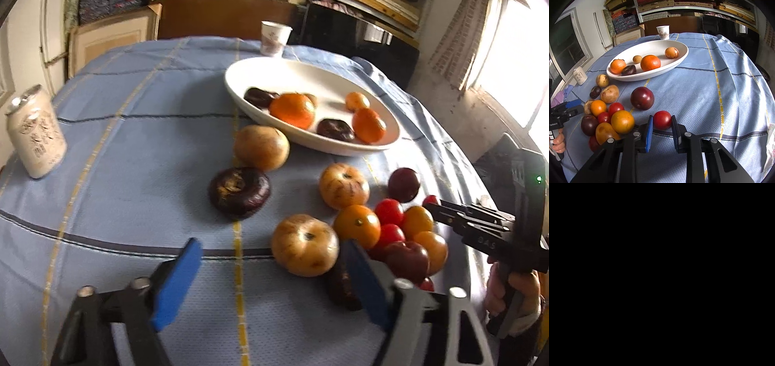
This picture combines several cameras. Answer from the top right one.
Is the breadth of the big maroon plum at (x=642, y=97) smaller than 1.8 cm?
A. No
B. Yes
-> A.
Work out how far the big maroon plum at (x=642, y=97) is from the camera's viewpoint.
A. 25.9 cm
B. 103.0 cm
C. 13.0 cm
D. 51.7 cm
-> C.
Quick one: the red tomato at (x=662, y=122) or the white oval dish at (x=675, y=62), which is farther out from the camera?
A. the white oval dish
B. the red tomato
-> A.
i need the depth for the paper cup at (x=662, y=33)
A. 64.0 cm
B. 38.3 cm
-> B.
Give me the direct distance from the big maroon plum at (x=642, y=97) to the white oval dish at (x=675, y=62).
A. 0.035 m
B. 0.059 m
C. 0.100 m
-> C.
